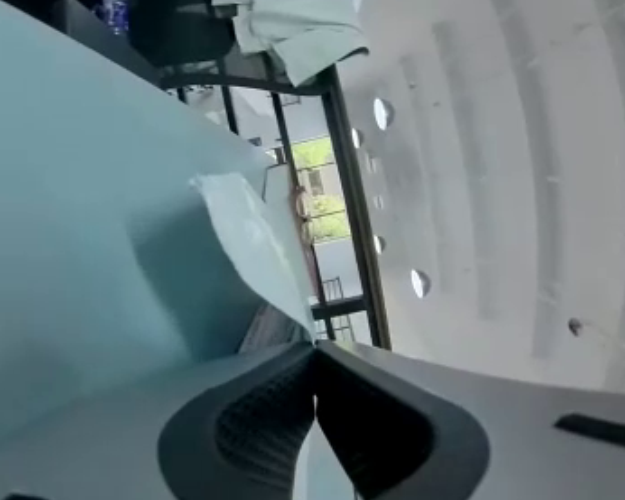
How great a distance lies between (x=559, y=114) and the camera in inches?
87.63

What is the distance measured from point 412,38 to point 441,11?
0.909 meters

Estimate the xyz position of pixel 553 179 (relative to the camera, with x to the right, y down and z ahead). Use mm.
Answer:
(3039, -797, 2672)

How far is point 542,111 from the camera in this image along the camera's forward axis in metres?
2.434

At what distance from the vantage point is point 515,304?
3.928 metres

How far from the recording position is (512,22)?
218.8 cm

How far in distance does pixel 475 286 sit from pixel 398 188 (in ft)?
9.960

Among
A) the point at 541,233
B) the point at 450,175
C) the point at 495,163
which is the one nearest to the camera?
the point at 541,233

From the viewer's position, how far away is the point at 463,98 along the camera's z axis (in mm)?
3704

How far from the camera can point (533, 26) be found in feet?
6.384

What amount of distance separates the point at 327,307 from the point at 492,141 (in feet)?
13.294

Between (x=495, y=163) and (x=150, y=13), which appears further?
(x=495, y=163)

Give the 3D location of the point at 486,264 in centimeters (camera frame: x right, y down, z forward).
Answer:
(313.6, 32.6, 444.9)

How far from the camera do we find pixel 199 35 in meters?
0.518

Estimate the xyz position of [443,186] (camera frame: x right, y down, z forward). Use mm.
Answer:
(2649, -1233, 5059)

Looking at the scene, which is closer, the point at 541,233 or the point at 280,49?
the point at 280,49

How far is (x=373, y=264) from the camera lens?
3.360 ft

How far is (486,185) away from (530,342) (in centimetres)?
269.0

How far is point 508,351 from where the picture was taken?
13.392 feet

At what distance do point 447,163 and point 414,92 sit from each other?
163.3cm

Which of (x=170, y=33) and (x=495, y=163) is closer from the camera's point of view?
(x=170, y=33)

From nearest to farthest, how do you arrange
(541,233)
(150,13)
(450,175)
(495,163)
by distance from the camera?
(150,13) < (541,233) < (495,163) < (450,175)

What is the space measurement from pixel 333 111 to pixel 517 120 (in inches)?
139.51
